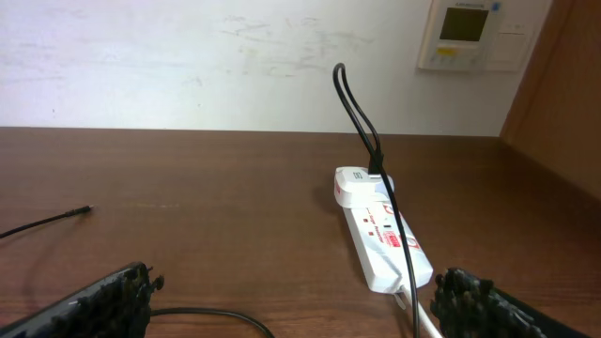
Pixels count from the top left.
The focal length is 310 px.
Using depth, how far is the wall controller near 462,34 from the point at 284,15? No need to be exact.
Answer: 33 cm
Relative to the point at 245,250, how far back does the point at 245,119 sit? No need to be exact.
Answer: 27 cm
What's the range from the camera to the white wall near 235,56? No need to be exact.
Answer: 54 cm
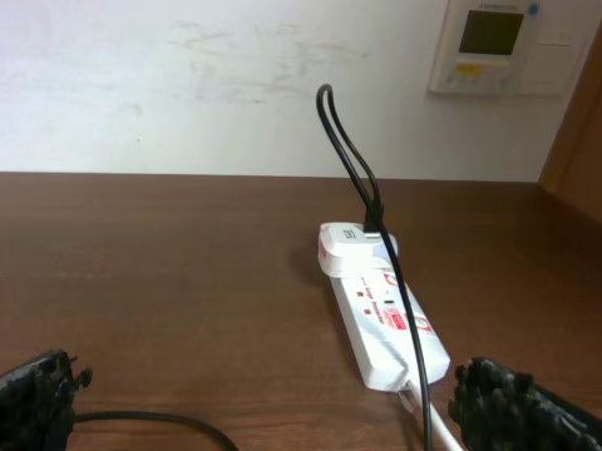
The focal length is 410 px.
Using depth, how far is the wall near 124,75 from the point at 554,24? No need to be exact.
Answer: 59 cm
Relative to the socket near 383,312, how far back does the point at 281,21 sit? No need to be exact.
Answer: 18 cm
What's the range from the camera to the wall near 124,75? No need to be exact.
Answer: 52 cm
